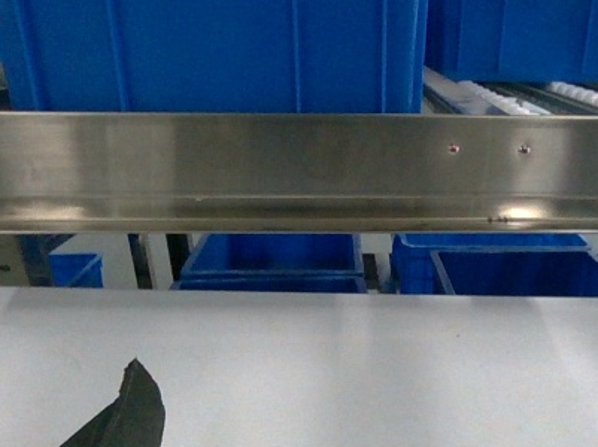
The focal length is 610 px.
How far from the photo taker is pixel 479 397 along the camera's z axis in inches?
17.70

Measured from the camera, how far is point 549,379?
1.520ft

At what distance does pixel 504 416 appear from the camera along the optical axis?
430mm

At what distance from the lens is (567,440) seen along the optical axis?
40.5 centimetres

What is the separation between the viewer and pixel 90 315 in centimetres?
57.4

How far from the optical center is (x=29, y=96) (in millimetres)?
512

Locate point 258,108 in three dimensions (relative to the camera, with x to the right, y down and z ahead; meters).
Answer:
(-0.031, -0.092, 0.497)

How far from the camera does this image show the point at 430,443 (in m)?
0.412

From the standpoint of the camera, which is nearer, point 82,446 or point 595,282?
point 82,446

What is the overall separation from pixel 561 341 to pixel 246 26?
0.369 meters

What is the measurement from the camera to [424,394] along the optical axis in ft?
1.497

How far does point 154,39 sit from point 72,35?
62 millimetres

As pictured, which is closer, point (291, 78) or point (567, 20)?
point (291, 78)

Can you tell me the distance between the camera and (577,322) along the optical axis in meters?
0.529

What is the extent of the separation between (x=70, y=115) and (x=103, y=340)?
19.1 cm

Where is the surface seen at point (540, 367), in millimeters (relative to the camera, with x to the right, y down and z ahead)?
(200, 119, 477)

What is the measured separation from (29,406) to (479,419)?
338 millimetres

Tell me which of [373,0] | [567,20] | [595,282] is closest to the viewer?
[373,0]

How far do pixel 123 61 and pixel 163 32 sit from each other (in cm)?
4.1

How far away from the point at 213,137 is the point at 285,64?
0.260 ft

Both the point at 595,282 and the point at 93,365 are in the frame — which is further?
the point at 595,282

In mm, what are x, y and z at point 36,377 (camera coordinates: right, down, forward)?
(-208, 124, 499)

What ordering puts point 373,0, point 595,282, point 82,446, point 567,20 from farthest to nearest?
1. point 595,282
2. point 567,20
3. point 373,0
4. point 82,446
